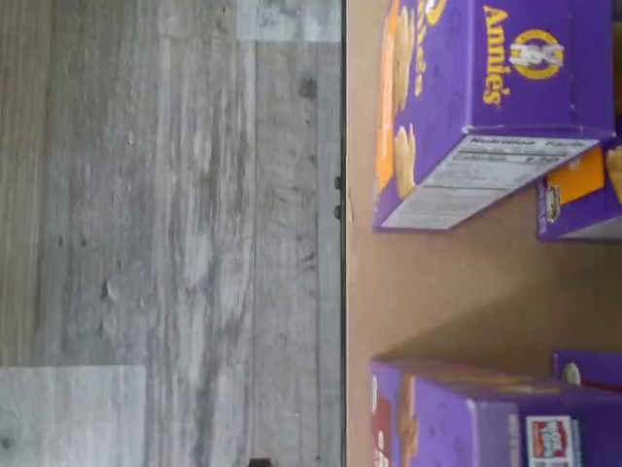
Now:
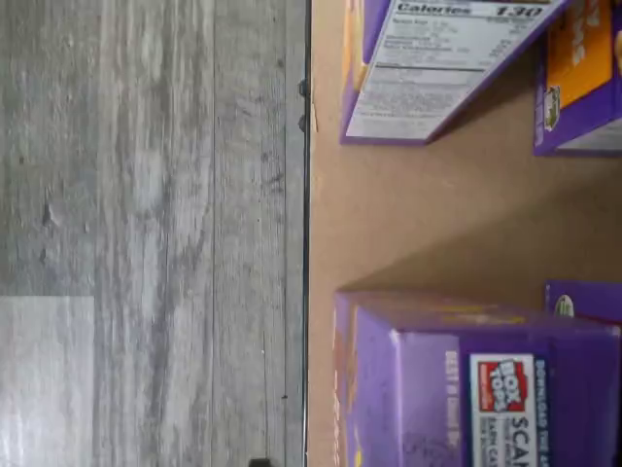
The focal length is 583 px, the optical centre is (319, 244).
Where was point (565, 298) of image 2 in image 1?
[571, 365]
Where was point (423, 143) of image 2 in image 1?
[444, 232]
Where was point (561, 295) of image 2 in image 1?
[568, 363]
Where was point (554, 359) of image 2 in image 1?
[584, 419]
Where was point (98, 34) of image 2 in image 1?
[155, 133]
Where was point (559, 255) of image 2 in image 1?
[563, 327]
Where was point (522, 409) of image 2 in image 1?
[564, 455]
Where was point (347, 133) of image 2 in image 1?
[382, 224]
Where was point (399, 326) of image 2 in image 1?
[471, 395]
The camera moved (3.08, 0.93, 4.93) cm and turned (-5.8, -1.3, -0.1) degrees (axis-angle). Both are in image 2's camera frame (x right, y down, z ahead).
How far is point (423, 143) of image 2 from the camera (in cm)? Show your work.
Match in image 1: (444, 232)
Lens distortion: small
Without the rotation = (444, 232) rotated by (5.8, 1.3, 0.1) degrees = (459, 173)
Parallax in x = 459 - 423 = 36 px
Pixels from centre = 459 - 319 = 140 px
Depth = (focal length * move right - pixels from centre * move ahead) / parallax = (583 * 3.08 - 140 * 4.93) / 36 = (1795.64 - 690.2) / 36 = 1105.44 / 36 = 30.7 cm
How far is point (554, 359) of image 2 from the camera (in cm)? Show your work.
Match in image 1: (584, 419)
Lens distortion: small
Without the rotation = (584, 419) rotated by (5.8, 1.3, 0.1) degrees = (593, 358)
Parallax in x = 593 - 554 = 39 px
Pixels from centre = 593 - 319 = 274 px
Depth = (focal length * move right - pixels from centre * move ahead) / parallax = (583 * 3.08 - 274 * 4.93) / 39 = (1795.64 - 1350.82) / 39 = 444.82 / 39 = 11.4 cm
